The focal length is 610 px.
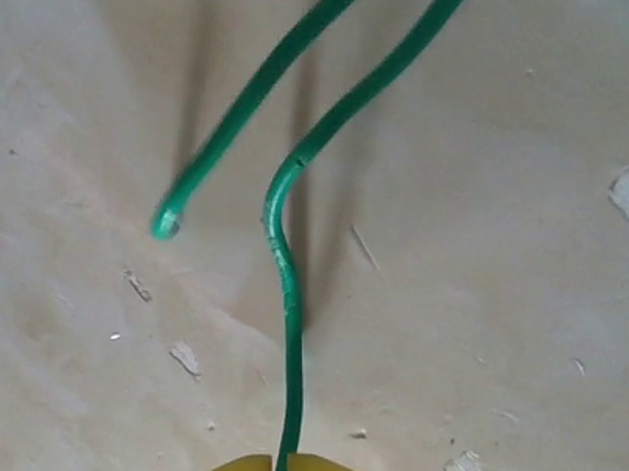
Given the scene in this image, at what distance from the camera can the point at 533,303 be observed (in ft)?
0.34

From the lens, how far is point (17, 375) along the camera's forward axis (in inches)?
4.79

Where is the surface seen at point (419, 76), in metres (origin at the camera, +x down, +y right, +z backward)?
(-0.025, 0.016, -0.099)

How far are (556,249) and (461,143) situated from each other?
0.90 inches

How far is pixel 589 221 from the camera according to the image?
0.324 feet

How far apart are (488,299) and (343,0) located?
0.05 m

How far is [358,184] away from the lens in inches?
4.08

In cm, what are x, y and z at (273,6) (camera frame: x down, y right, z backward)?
(-3.7, -0.7, -10.0)

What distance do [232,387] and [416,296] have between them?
0.127 feet

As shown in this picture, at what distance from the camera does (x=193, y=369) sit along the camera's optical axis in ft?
0.38

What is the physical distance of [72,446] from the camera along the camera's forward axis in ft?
0.40

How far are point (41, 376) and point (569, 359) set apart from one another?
10.0cm

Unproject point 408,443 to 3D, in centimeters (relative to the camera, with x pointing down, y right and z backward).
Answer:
(3.8, 1.7, -11.1)

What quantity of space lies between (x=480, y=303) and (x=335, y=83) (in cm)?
4.4

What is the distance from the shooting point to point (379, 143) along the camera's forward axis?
102 mm

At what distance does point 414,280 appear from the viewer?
0.10 metres

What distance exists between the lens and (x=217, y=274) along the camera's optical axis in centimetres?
11.0

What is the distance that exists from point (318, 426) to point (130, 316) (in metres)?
0.04
